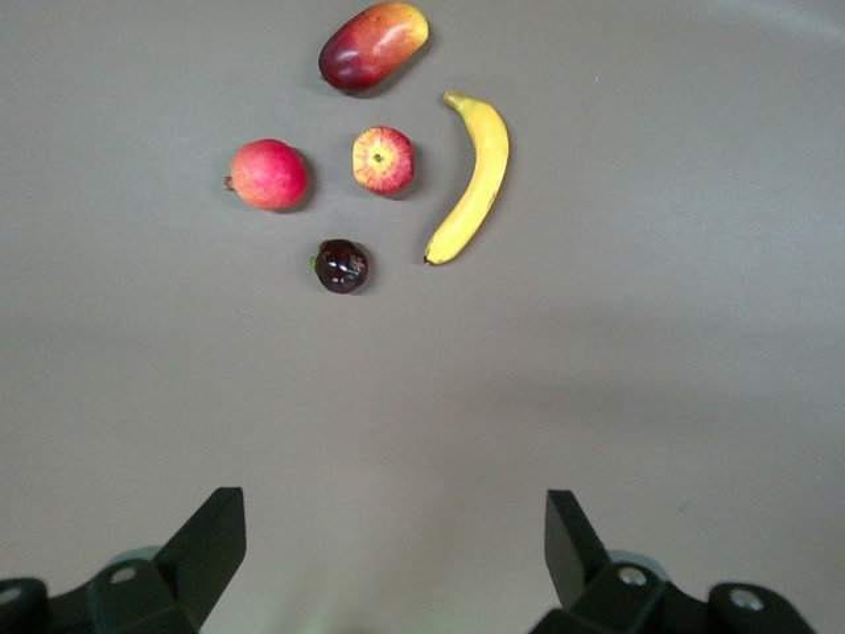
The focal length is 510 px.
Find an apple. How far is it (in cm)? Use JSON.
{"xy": [383, 151], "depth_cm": 52.7}
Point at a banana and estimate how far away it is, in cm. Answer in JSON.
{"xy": [485, 126], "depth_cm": 54.5}
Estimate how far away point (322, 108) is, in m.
0.584
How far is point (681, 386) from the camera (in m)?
0.617
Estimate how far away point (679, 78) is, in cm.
56.2
